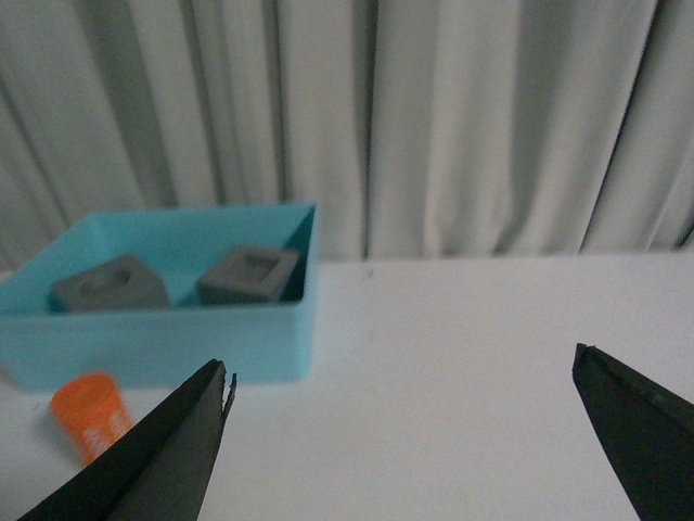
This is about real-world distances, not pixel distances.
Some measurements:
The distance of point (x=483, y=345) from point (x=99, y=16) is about 57 cm.
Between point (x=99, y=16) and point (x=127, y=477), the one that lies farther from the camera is point (x=99, y=16).
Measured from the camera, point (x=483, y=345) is 47 cm away.
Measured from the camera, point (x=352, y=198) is 59 cm away.
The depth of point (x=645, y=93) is 50 cm.
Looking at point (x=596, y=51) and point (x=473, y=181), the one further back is point (x=473, y=181).
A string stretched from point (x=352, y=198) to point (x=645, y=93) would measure 37 cm.
